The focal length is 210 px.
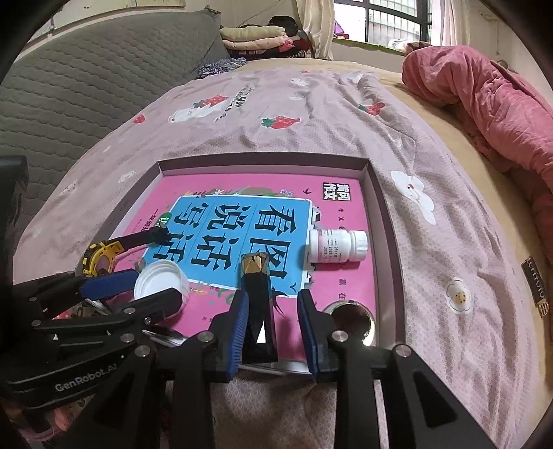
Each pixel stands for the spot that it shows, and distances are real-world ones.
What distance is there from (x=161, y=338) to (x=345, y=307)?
0.421ft

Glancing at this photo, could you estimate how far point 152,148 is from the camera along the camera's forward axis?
357 mm

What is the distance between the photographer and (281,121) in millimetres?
360

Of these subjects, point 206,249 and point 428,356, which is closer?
point 428,356

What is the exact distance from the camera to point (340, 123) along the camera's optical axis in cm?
35.0

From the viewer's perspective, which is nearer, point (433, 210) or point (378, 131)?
point (433, 210)

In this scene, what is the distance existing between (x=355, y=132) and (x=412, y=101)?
1.630 feet

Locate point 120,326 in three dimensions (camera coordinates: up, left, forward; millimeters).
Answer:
(-45, 81, 83)

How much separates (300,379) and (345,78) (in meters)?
0.81

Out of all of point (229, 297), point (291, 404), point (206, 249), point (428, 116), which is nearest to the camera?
point (291, 404)

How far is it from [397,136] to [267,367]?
41.7 cm

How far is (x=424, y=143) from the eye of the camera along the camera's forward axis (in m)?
0.27

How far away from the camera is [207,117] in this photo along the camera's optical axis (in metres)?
0.41

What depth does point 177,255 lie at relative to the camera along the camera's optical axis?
19.5 centimetres

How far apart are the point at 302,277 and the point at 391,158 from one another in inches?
10.05

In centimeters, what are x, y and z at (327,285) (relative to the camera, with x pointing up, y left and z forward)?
(-3.4, -4.2, 16.3)

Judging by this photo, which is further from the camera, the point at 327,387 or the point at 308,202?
the point at 308,202

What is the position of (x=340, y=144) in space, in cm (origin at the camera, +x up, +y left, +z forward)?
(15.5, -10.5, 30.3)

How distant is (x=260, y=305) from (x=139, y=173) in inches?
13.13

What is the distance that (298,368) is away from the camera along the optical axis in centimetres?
11.4

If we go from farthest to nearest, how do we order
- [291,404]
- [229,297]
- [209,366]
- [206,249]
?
[206,249], [229,297], [291,404], [209,366]

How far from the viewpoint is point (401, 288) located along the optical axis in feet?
0.41

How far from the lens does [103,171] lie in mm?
332
